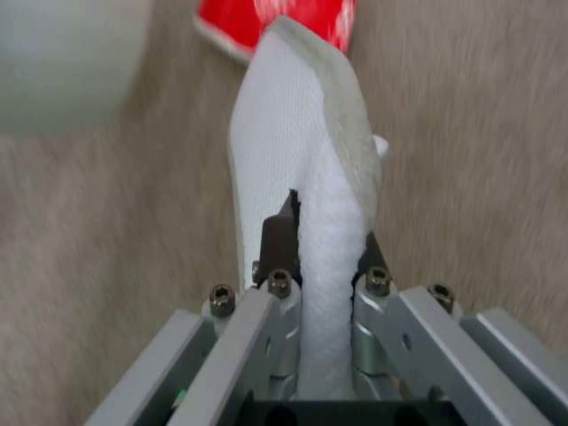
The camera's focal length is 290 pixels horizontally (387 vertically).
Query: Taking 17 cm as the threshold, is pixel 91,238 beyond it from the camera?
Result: Yes.
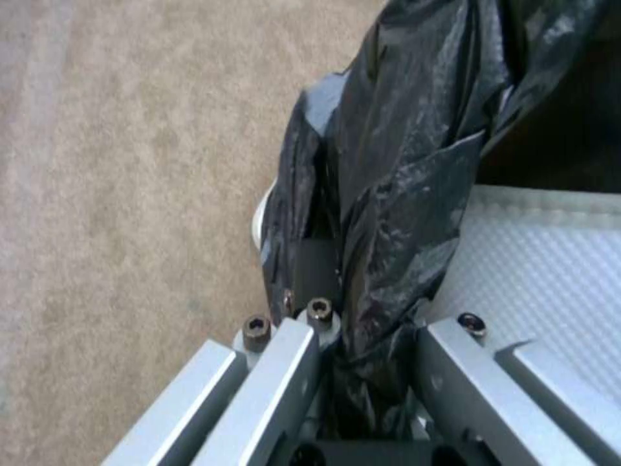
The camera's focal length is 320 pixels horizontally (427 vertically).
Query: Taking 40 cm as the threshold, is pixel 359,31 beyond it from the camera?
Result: Yes.
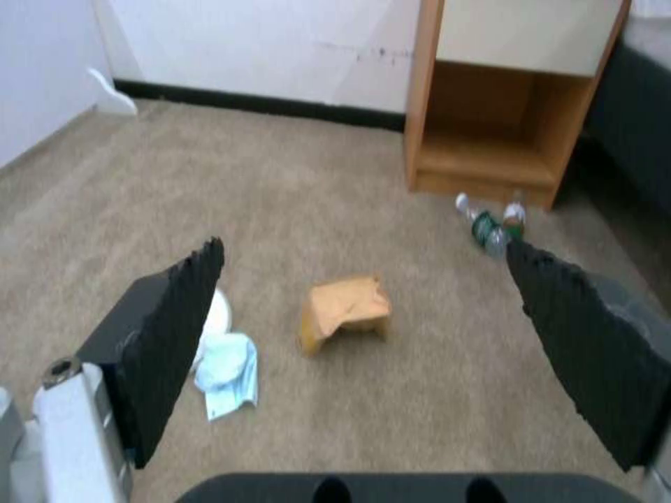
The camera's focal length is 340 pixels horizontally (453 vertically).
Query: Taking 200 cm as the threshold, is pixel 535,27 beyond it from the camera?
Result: No.
